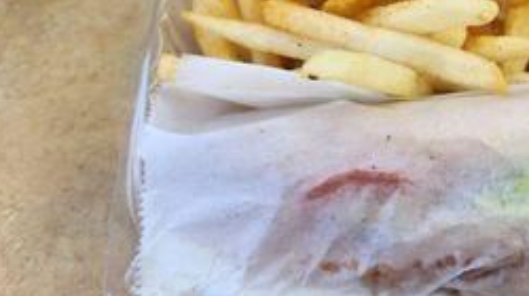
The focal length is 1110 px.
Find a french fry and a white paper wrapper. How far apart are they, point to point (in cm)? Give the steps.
French fry: at (388, 45), depth ≈ 28.9 cm
White paper wrapper: at (449, 201), depth ≈ 27.4 cm
Difference in the image plane ≈ 4.1 cm
Depth difference = 28.9 − 27.4 = 1.5 cm
Distance = √(difference in the image plane² + depth difference²) = √(4.1² + 1.5²) = 4.4 cm
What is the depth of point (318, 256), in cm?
27.7
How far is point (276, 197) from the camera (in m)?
0.278
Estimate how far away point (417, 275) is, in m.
0.274
